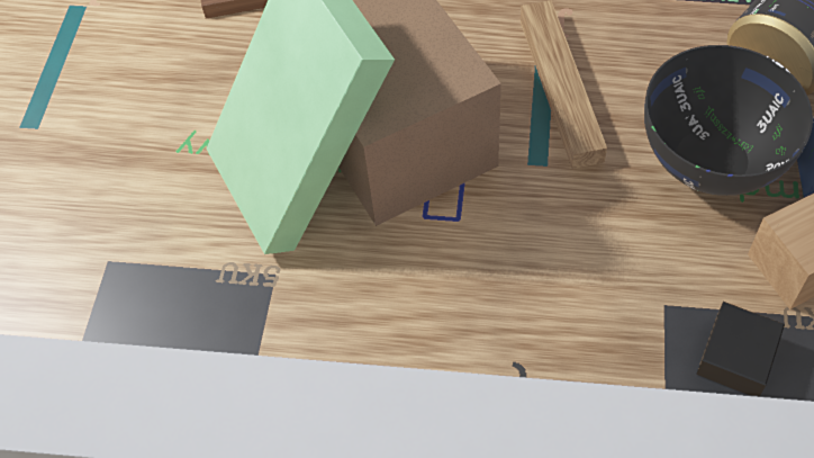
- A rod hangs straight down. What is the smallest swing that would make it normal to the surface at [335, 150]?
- around 90°
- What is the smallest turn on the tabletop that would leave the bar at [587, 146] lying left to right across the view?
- around 79°
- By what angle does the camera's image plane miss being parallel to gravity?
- around 59°
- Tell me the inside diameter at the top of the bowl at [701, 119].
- around 107 mm
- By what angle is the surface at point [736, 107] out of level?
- around 51°
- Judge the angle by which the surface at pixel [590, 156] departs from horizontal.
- around 89°
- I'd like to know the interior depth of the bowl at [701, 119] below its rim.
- around 58 mm
